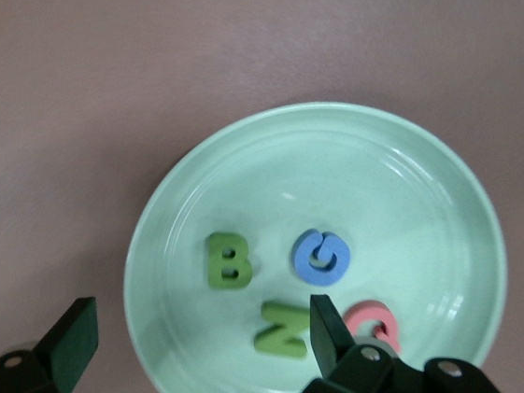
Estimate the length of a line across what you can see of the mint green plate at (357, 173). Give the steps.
Physical span ~ 18.8 cm
Edges: (125, 275), (495, 217)
Span in pixels = sqrt((495 - 125)**2 + (275 - 217)**2) = 375 px
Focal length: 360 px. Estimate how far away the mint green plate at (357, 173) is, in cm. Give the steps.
Distance = focal length * physical span / span in pixels = 360 * 18.8 / 375 = 18.0 cm
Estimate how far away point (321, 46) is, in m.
0.192
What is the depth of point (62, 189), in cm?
20.2
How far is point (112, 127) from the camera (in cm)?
19.7
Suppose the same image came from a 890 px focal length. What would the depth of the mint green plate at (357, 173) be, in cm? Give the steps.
Distance = focal length * physical span / span in pixels = 890 * 18.8 / 375 = 44.6 cm
